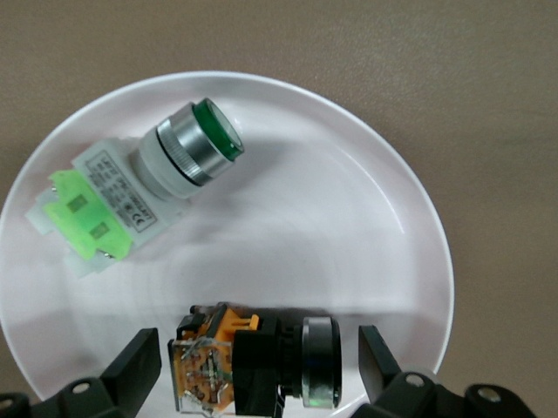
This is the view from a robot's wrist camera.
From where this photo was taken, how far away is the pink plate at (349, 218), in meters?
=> 0.142 meters or so.
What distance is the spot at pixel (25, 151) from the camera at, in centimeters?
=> Around 14.3 centimeters.
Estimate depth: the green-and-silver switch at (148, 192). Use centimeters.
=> Roughly 11.6 centimeters from the viewpoint.
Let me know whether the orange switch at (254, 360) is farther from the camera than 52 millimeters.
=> yep
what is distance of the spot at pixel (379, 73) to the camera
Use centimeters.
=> About 13.1 centimeters from the camera.
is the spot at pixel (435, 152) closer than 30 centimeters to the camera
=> yep
